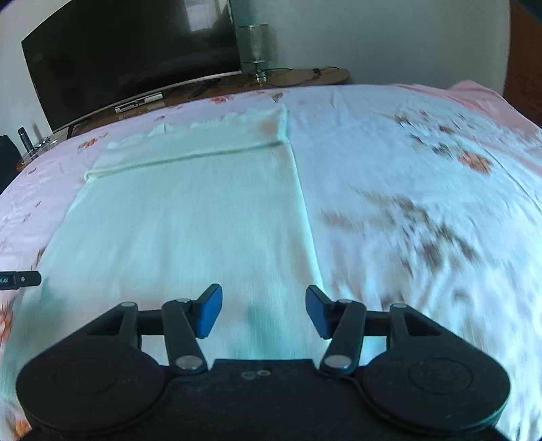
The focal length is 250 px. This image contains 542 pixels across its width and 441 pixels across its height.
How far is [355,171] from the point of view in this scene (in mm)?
307

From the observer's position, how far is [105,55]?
31.01 inches

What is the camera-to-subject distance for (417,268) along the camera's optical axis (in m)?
0.20

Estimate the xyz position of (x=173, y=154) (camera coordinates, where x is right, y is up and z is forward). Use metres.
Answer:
(-0.155, 0.128, 0.387)

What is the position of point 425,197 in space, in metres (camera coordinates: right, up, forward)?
(0.194, 0.040, 0.261)

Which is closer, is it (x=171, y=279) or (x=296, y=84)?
(x=171, y=279)

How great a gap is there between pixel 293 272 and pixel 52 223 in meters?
0.41

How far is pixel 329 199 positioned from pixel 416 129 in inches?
11.38

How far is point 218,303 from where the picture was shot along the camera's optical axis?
129mm

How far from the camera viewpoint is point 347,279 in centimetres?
20.2

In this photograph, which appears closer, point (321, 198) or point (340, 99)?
point (321, 198)

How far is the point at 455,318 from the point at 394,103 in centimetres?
51.2

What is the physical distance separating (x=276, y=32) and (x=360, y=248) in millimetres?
1258

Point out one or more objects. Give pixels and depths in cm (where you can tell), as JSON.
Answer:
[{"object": "pink cloth", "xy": [481, 98]}, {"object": "wooden TV bench", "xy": [305, 76], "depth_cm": 97.7}, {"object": "garment", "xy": [190, 221], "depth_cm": 26.9}, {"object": "large dark TV", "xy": [136, 51], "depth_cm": 80.9}, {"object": "glass lamp", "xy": [256, 44]}]

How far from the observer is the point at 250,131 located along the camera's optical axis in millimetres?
407

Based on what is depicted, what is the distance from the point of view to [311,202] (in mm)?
273

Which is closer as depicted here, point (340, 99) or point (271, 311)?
point (271, 311)

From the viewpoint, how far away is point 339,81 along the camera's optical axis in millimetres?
922
